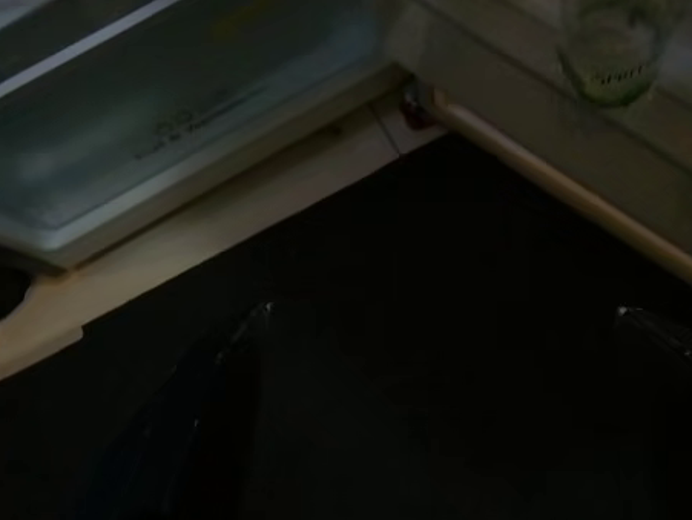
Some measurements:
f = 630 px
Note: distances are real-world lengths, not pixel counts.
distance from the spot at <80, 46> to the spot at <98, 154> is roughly 152 mm
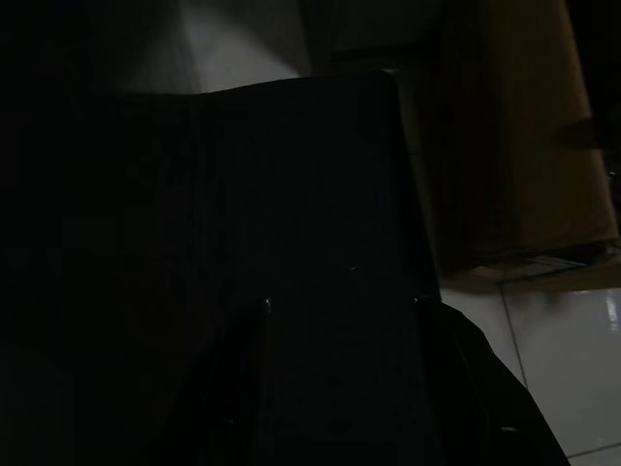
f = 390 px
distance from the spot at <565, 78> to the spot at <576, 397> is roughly 536 mm
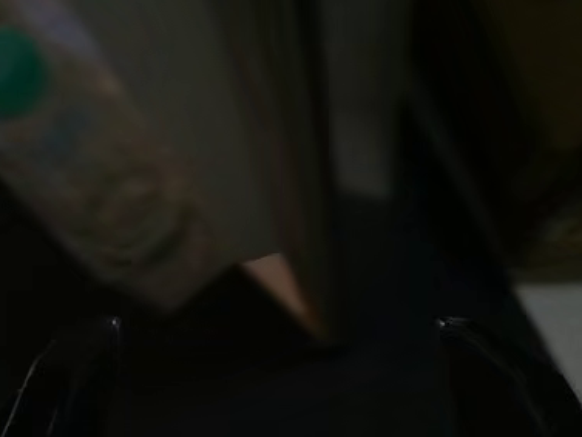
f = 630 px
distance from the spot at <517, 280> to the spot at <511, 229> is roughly 67 mm
